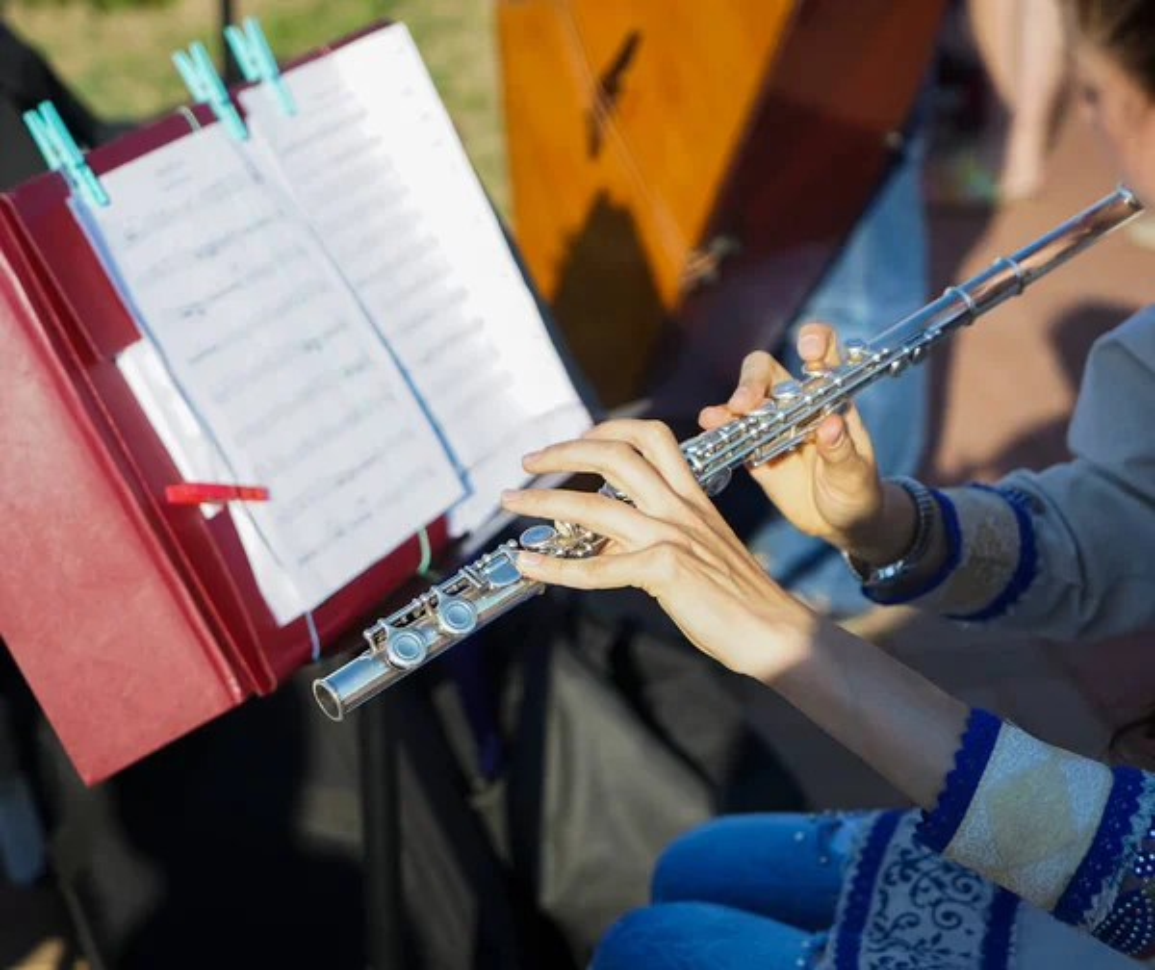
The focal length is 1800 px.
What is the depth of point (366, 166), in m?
1.095
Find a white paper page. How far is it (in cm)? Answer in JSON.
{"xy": [422, 253], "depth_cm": 110.9}
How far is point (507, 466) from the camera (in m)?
1.125
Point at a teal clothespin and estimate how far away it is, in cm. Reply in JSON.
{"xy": [64, 153], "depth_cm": 97.2}
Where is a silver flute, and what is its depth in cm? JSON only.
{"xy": [707, 459], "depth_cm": 101.7}
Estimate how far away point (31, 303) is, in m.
0.944
